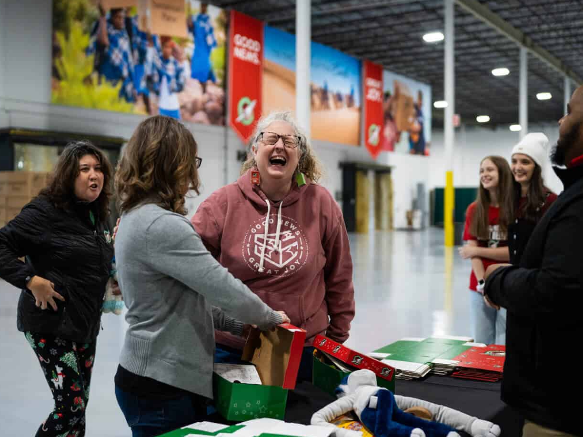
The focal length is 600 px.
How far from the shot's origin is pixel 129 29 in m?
12.4

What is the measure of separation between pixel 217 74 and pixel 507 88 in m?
16.8

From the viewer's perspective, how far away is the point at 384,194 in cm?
2523

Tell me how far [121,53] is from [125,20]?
2.30ft

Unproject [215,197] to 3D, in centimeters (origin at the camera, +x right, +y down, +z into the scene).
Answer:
(-28, -8, 224)

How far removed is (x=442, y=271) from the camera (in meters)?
10.7

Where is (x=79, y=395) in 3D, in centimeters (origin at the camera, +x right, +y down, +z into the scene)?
(-84, 70, 237)

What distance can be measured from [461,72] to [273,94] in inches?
460

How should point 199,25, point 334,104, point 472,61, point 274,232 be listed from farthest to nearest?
point 472,61
point 334,104
point 199,25
point 274,232

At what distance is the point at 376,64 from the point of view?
19852mm

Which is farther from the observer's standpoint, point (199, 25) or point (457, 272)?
point (199, 25)

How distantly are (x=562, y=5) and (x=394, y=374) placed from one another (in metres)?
17.2

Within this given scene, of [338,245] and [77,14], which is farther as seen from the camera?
[77,14]

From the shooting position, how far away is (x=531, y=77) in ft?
82.4

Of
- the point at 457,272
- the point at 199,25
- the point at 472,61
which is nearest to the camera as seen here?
the point at 457,272

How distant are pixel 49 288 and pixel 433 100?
29870mm

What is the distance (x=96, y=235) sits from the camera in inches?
103

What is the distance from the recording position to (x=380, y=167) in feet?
80.5

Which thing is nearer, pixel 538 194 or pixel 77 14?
pixel 538 194

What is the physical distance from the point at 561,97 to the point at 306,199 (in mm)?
29623

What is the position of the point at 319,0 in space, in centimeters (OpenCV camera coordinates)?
(76, -583, 1610)

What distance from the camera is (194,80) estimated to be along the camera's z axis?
1361 centimetres

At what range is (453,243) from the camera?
16565mm
